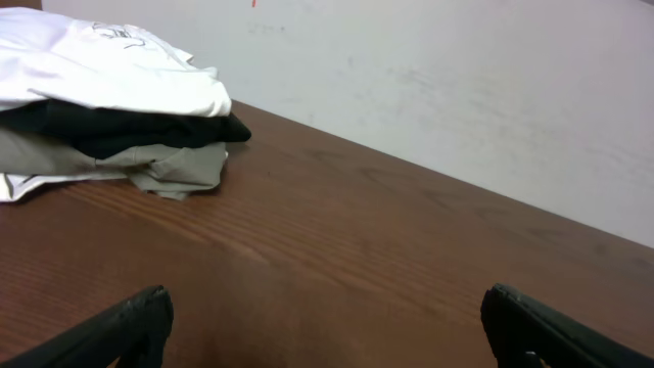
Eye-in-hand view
How far is the white garment seen at (94, 64) from where the fingertips are?
320 millimeters
How big is the sideways gap from the hand to the black fabric seen at (100, 131), and which way?
Left: 194 millimeters
What forward advance puts the fingertips level with the black fabric seen at (100, 131)?
199 millimeters
Is the gripper going to be short of the beige cloth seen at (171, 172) even after moving 350 millimeters in the direction it points? Yes or no?
No
Should the hand be moved left or right to match up with the beige cloth?
Left
